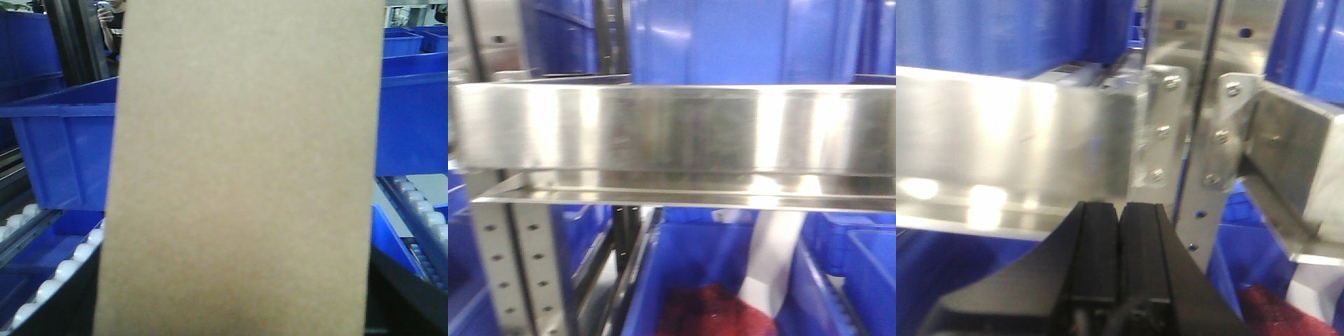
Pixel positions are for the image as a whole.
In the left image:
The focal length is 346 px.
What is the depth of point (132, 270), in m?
0.076
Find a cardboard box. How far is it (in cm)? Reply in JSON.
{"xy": [241, 169], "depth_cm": 7.5}
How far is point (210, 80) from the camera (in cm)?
7.5
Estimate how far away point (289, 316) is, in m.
0.073
